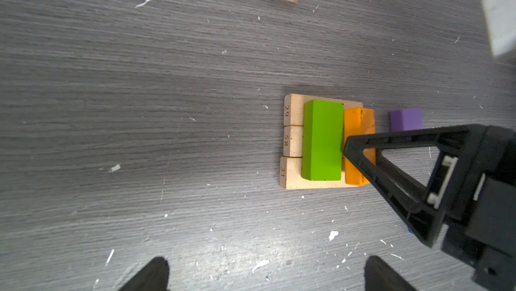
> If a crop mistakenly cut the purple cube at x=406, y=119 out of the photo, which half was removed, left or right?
right
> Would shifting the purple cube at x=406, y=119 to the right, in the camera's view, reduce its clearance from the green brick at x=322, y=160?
no
